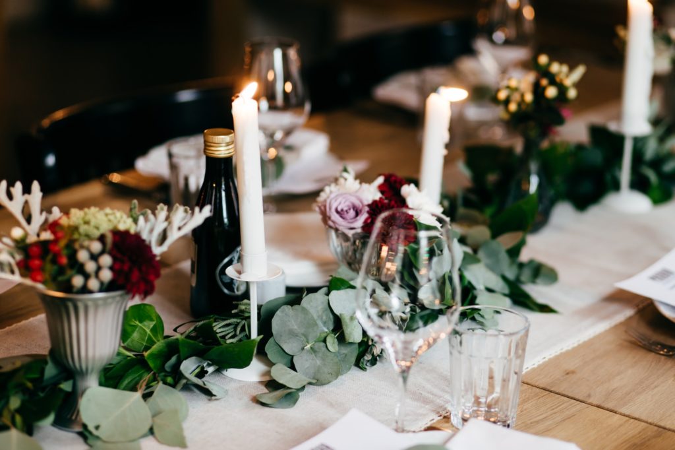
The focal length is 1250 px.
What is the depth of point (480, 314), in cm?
132.0
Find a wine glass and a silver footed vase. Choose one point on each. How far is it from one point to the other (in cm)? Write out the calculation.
Wine glass: pixel (409, 288), depth ≈ 121.4 cm
Silver footed vase: pixel (82, 341), depth ≈ 120.3 cm
Difference across the image ≈ 32.1 cm
Depth difference = 121.4 - 120.3 = 1.1 cm
Straight-line distance = sqrt(difference across the image^2 + depth difference^2) = sqrt(32.1^2 + 1.1^2) = 32.1 cm
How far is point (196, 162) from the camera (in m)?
1.71
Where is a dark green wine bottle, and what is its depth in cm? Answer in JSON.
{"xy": [217, 231], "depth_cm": 142.9}
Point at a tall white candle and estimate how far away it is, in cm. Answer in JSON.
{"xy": [250, 182], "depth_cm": 131.0}
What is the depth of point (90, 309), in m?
1.19
